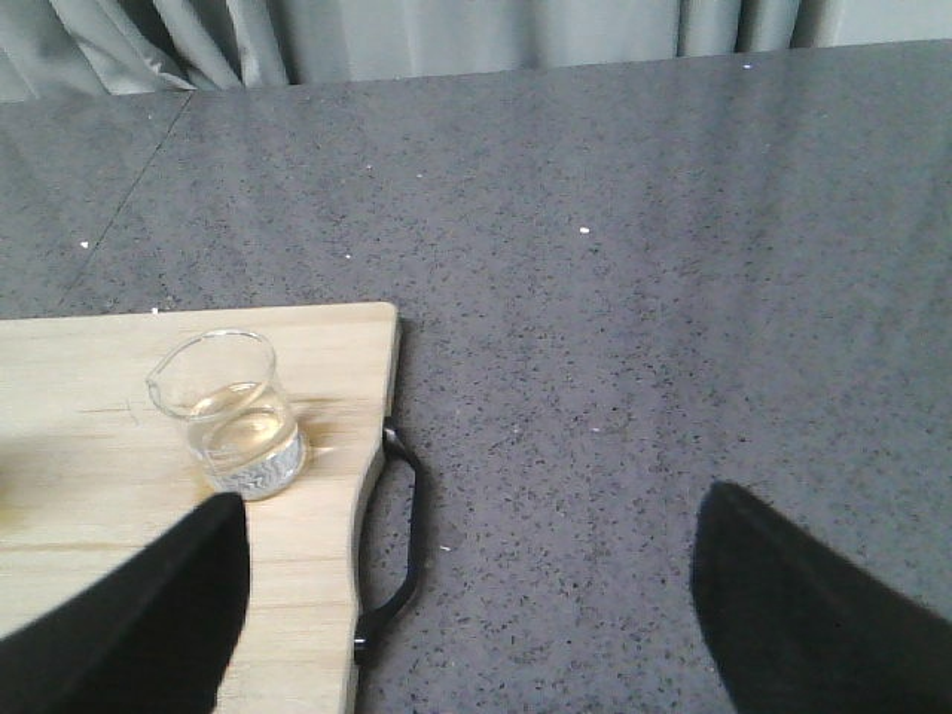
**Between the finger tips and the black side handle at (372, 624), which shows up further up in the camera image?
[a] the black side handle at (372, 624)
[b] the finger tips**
[b]

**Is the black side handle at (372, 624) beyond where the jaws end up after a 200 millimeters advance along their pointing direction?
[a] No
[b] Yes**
[a]

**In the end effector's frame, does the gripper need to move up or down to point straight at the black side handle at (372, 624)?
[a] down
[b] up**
[a]

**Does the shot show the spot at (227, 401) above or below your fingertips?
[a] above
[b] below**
[a]

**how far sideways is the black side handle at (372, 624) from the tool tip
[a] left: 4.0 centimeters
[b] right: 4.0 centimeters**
[a]

